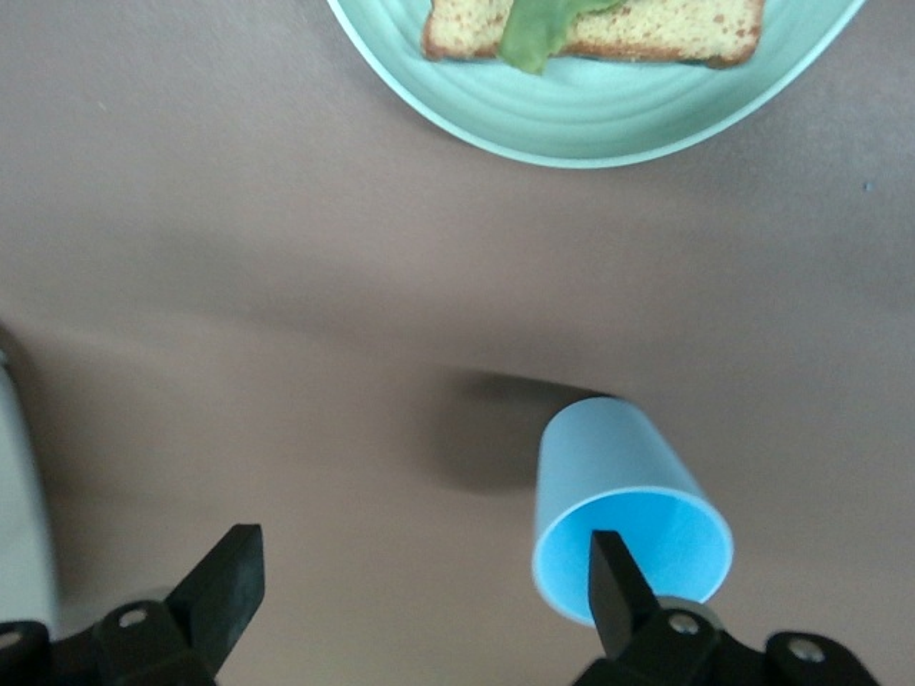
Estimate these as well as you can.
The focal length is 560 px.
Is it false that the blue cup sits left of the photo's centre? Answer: yes
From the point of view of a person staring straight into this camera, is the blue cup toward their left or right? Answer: left
